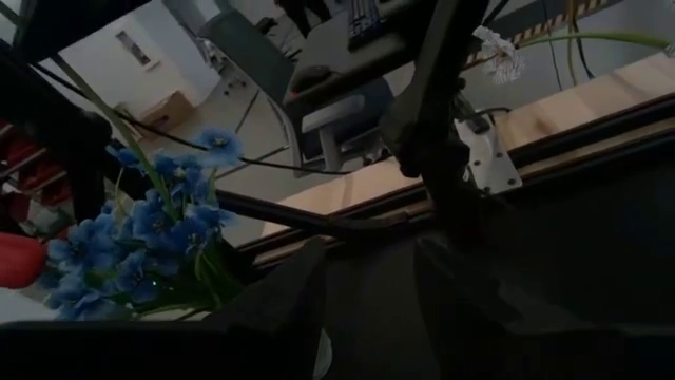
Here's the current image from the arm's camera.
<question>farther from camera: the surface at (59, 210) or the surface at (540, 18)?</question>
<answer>the surface at (59, 210)</answer>
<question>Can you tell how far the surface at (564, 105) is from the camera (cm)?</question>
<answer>about 48.8 centimeters</answer>
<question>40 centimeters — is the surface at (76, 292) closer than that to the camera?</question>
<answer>yes</answer>
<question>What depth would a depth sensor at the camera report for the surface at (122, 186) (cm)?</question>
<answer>about 43.3 centimeters</answer>
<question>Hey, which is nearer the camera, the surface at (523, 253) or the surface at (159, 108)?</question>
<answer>the surface at (523, 253)</answer>
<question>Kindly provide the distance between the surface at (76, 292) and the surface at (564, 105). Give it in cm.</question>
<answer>about 59.1 centimeters</answer>
